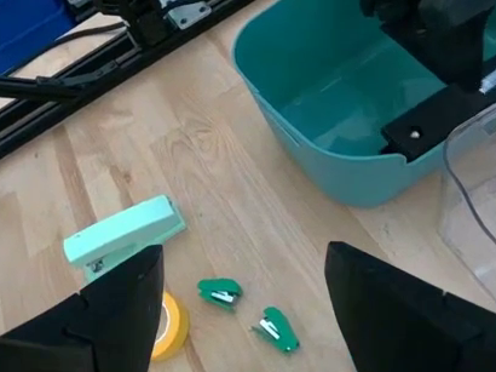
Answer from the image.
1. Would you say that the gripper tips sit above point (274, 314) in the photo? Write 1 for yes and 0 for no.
1
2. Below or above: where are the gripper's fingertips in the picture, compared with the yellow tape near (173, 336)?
above
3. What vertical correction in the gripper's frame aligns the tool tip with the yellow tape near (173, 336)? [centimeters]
down 18.2
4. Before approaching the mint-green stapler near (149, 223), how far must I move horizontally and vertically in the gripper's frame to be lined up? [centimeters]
left 6.7, down 10.9
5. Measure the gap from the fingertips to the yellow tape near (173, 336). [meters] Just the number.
0.259
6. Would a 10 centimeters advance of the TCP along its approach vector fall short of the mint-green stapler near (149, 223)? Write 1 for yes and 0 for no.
1
